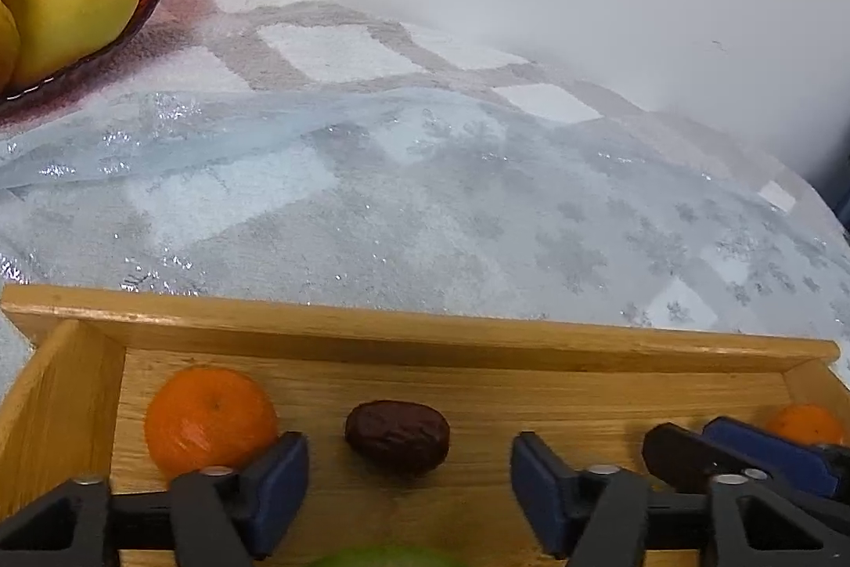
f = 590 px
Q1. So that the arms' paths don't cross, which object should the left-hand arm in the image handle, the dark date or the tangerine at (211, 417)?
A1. the tangerine

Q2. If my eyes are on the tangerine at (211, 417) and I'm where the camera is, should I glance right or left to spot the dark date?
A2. right

